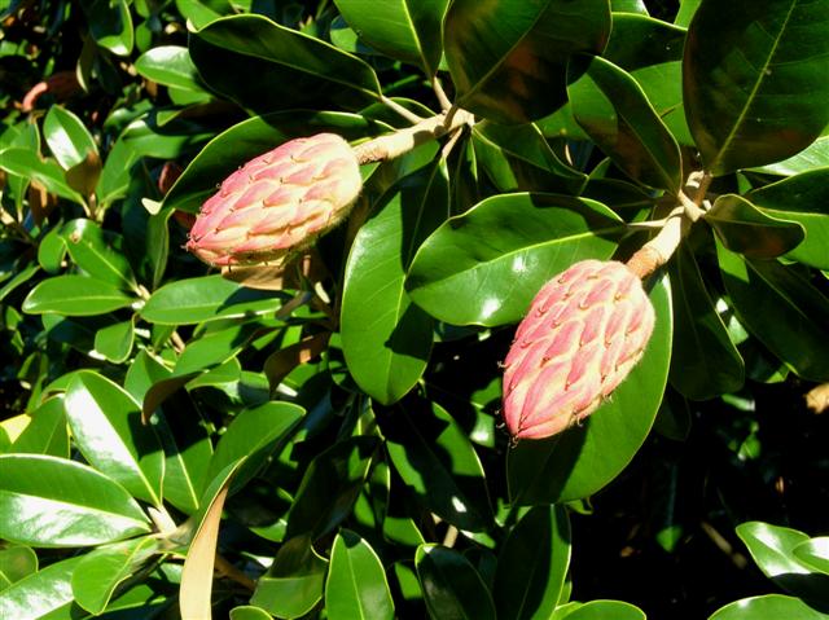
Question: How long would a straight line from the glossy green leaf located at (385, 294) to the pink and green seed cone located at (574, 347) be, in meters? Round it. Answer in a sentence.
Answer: The 3D distance between the glossy green leaf located at (385, 294) and the pink and green seed cone located at (574, 347) comes to 0.17 m.

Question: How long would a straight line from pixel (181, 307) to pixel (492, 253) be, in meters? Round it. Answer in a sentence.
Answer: The 3D distance between pixel (181, 307) and pixel (492, 253) comes to 0.33 m.

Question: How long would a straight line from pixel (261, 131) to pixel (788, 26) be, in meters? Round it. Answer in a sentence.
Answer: The 3D distance between pixel (261, 131) and pixel (788, 26) comes to 0.29 m.

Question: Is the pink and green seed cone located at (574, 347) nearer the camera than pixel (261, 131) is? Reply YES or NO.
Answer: YES

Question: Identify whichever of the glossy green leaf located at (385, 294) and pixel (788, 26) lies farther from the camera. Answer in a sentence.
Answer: In terms of distance to the camera, between the glossy green leaf located at (385, 294) and pixel (788, 26) the larger belongs to the glossy green leaf located at (385, 294).

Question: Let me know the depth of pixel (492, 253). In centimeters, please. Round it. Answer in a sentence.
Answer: Relative to the camera, pixel (492, 253) sits at a depth of 72 cm.

